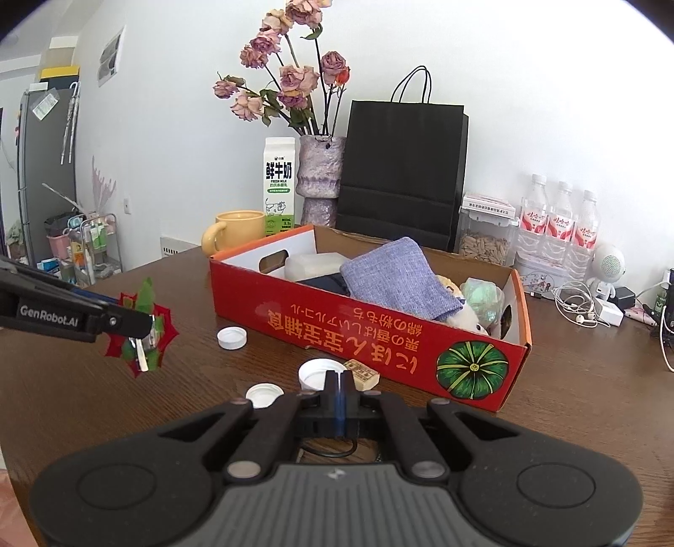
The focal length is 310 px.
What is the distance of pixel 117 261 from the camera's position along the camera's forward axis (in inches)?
62.08

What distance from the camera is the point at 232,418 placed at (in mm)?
77

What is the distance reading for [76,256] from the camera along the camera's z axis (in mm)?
1446

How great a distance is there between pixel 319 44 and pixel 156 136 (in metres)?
0.885

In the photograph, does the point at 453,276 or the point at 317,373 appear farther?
the point at 453,276

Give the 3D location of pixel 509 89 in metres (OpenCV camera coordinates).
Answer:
(0.374, -0.467, 0.487)

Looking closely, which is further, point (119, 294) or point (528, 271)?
point (528, 271)

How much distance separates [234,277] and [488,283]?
0.966 feet

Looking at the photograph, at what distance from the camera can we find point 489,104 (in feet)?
1.721

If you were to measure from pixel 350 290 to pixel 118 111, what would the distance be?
1879mm

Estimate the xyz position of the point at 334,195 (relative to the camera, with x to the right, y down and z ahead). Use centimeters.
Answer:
(-0.7, -24.5, 68.2)

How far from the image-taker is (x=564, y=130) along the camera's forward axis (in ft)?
1.507

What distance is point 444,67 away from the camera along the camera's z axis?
1.754ft

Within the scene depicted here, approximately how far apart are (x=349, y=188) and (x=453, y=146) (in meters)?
0.245

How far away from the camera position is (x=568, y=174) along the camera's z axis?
0.492 meters

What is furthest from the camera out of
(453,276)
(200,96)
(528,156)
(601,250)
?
(200,96)

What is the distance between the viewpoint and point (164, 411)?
213mm

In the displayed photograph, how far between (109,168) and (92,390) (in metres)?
1.876

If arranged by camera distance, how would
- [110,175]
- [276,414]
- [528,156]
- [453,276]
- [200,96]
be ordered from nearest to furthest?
[276,414]
[453,276]
[528,156]
[200,96]
[110,175]

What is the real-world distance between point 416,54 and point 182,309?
28.89 inches

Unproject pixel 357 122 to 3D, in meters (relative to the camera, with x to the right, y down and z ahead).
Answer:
(0.042, -0.389, 0.590)

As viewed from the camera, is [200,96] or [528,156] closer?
[528,156]

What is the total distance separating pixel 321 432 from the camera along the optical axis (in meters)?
0.091
